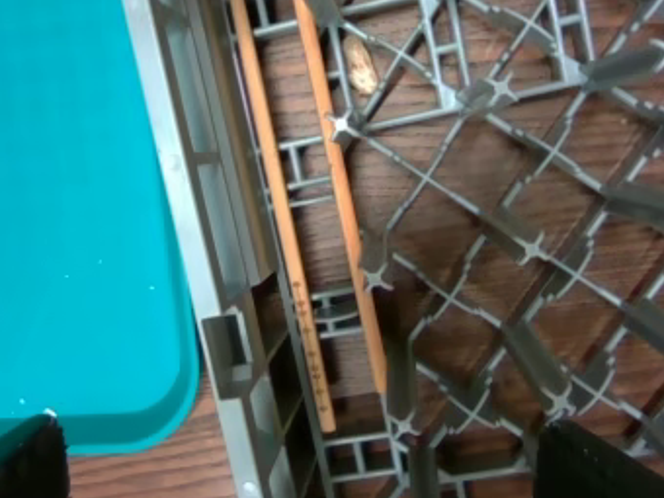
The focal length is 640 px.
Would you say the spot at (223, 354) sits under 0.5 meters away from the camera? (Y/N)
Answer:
Y
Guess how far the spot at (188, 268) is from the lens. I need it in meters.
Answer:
That's 0.212 meters.
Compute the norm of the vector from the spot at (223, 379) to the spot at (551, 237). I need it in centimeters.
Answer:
Just about 16.7 centimeters.
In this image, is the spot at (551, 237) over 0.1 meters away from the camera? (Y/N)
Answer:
Y
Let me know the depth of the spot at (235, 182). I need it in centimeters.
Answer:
That's 25.0 centimeters.
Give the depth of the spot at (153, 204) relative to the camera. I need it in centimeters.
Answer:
I'd estimate 31.2 centimeters.
